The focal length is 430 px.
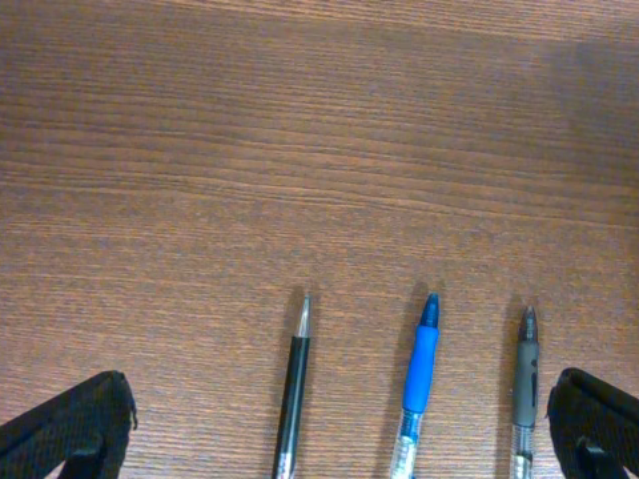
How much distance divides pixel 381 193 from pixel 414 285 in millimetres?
51

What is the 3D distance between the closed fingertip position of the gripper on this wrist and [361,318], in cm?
12.6

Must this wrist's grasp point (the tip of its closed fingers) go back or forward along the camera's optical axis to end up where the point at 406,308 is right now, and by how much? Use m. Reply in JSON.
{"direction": "forward", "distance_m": 0.125}

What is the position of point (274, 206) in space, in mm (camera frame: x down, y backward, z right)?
(-17, -228, -23)

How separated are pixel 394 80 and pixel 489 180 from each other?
7.5cm

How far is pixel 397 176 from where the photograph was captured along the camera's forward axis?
0.750 ft

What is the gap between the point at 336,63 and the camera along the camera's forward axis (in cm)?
23.8

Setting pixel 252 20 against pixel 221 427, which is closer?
pixel 221 427

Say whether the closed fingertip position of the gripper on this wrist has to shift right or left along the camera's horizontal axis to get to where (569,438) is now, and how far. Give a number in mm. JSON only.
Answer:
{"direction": "right", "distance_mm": 46}

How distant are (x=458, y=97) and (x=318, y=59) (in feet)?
0.262

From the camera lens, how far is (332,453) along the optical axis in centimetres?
21.2

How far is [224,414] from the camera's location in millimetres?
216

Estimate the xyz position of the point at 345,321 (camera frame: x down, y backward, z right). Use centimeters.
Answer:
(4.2, -22.0, 1.4)

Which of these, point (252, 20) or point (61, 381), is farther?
point (252, 20)

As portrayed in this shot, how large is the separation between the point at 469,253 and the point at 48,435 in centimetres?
19.5

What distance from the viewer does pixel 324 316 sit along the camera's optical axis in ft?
0.723

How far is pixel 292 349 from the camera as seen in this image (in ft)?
0.704

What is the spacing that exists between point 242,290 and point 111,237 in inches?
2.90

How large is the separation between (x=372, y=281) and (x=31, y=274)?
0.569ft

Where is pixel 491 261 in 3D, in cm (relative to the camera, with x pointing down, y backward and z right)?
(1.2, -22.1, 9.1)

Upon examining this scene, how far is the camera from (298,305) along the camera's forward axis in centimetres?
22.2

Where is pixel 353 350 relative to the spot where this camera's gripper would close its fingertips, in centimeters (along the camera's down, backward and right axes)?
(2.2, -12.3, 1.2)

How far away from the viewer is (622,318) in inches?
8.48

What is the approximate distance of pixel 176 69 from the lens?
0.240m
